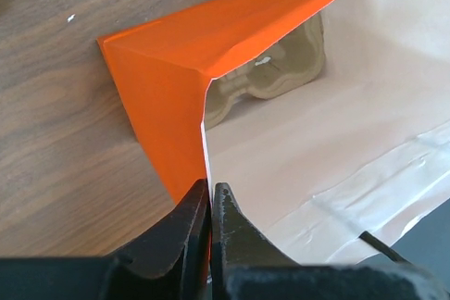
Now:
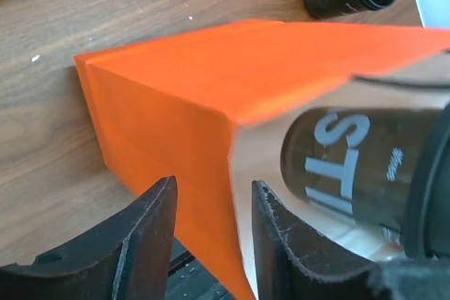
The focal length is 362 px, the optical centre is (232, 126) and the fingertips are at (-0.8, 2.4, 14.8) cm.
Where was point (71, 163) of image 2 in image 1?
[112, 124]
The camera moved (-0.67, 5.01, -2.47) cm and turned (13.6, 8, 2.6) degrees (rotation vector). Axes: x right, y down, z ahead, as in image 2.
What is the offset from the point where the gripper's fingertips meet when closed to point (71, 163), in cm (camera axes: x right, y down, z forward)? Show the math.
Match in image 1: (112, 124)
Lens distortion: small
With the camera's turn undone = (112, 124) rotated by (-13.6, -8, -2.6) degrees = (50, 221)
Parallax in y = 221 - 163 = 58 px
Pixels from centre = 221 - 126 = 95 px
Depth = (focal length * move down - pixels from centre * move ahead) / parallax = (362 * 5.01 - 95 * (-2.47)) / 58 = (1813.62 - (-234.65)) / 58 = 2048.27 / 58 = 35.3 cm
Right of the camera ~ -15.8 cm
Down from the camera ~ 3.7 cm
From the fingertips = (right, down, depth) - fingertips = (-15.8, 3.7, 35.3) - (-0.8, 2.4, 14.8) = (-15.0, 1.3, 20.5) cm
Between the fingers? no
